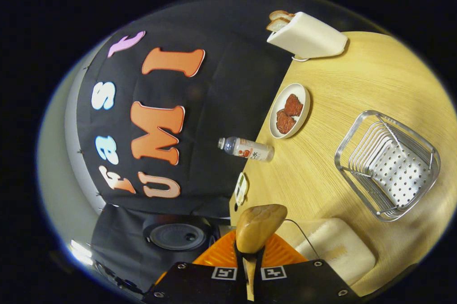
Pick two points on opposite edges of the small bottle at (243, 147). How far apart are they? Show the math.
Physical span ≈ 18.7 cm
Endpoints: (218, 142), (273, 155)
Span in the image = √((273 - 218)² + (155 - 142)²) = 57 px
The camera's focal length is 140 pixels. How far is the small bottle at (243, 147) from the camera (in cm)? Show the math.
Depth = focal length · physical span / span in the image = 140 · 18.7 / 57 = 45.9 cm
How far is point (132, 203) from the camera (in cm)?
88.9
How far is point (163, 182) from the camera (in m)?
0.827
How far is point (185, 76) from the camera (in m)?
0.471
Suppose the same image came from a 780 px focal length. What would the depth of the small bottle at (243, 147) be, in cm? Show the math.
Depth = focal length · physical span / span in the image = 780 · 18.7 / 57 = 255.9 cm
